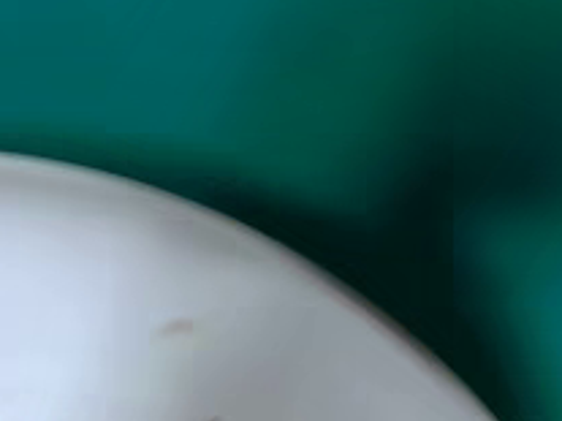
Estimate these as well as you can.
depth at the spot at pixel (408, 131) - 13.7 cm.
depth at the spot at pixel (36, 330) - 14.9 cm.
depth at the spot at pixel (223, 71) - 14.3 cm.
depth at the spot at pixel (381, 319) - 13.8 cm.
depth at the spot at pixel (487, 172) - 13.5 cm.
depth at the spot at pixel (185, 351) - 14.3 cm.
